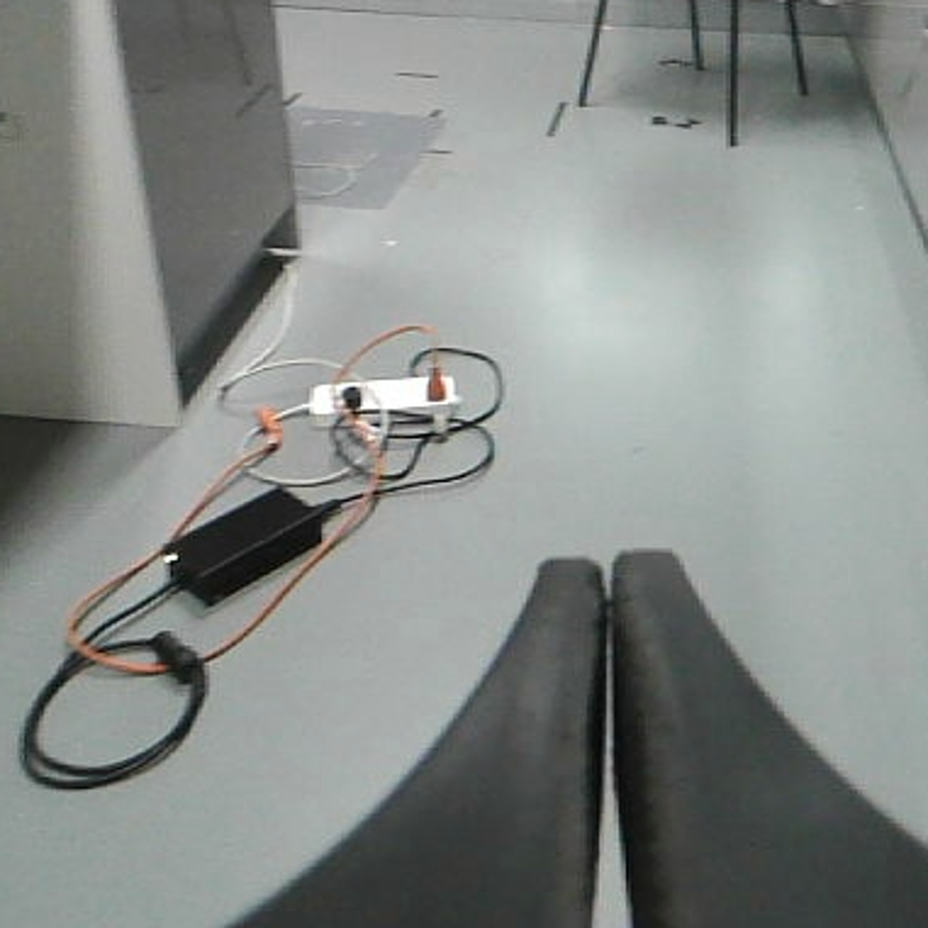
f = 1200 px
Loading items starting from the right side of the image, is the white power strip loaded before or after the black adapter? Before.
To decrease the gap between the black adapter and the white power strip by moving only the black adapter, do I sweep it right or left in the image? Right.
A scan reads the image's pixels row by row starting from the bottom. Which does it reach first, the white power strip or the black adapter? The black adapter.
